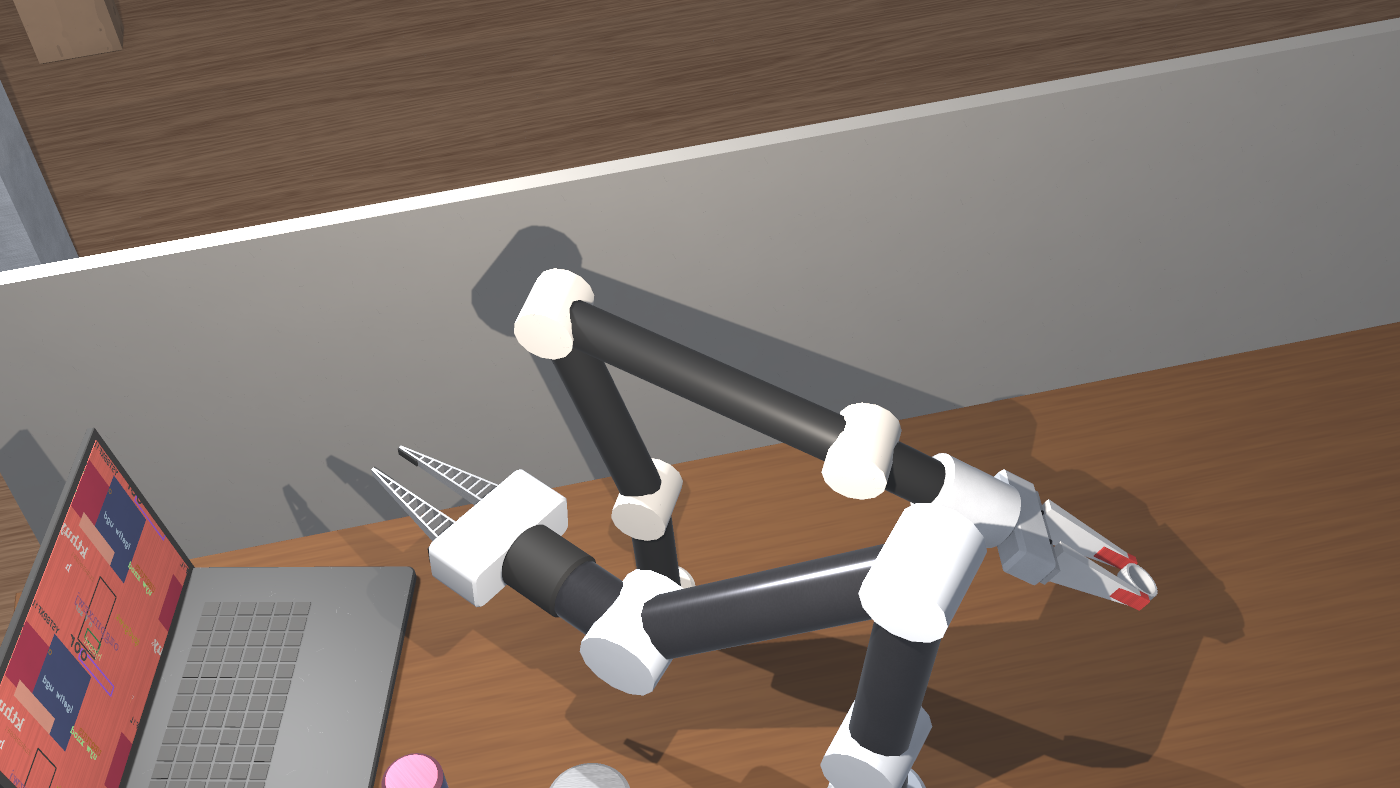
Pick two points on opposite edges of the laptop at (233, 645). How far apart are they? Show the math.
True size ≈ 36.1 cm
Edges: (18, 602), (395, 679)
Size in pixels = √((395 - 18)² + (679 - 602)²) = 385 px
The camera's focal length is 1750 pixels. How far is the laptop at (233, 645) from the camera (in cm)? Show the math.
Depth = focal length · true size / size in pixels = 1750 · 36.1 / 385 = 164.1 cm
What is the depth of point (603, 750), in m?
1.654
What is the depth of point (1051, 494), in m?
1.828
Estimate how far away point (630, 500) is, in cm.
160.5
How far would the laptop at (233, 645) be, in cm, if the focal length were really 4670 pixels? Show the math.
Depth = focal length · true size / size in pixels = 4670 · 36.1 / 385 = 437.9 cm
